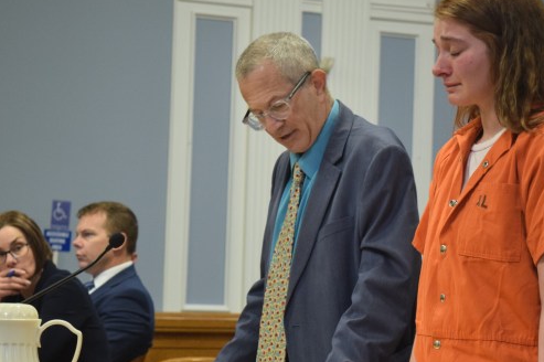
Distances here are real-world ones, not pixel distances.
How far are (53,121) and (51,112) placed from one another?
6cm

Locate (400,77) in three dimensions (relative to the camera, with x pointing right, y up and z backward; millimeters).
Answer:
(892, 719, -13912)

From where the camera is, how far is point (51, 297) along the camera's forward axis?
5620 mm

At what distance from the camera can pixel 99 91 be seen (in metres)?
12.6

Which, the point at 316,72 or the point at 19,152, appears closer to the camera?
the point at 316,72

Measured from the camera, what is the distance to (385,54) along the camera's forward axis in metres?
13.9

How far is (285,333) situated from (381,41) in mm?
9590

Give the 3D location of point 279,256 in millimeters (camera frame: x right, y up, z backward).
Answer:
(17, -170, -4489)

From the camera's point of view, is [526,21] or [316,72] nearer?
[526,21]

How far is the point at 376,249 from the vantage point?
165 inches

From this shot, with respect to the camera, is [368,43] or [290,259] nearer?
[290,259]

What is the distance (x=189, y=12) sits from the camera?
42.4 feet

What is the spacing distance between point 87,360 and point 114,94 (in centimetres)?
729

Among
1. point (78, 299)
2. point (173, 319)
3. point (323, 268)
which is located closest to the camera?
point (323, 268)

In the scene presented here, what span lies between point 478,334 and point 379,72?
1050 centimetres

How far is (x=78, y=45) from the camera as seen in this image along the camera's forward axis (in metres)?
12.6

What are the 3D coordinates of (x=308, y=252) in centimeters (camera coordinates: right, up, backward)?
(8, -16, -436)

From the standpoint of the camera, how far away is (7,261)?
6.43 meters

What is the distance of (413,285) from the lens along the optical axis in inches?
165

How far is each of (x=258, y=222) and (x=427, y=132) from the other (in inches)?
64.8

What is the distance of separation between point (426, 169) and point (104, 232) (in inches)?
239

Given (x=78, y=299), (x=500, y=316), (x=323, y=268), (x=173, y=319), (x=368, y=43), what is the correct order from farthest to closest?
(x=368, y=43), (x=173, y=319), (x=78, y=299), (x=323, y=268), (x=500, y=316)

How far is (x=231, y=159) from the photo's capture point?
13.0 meters
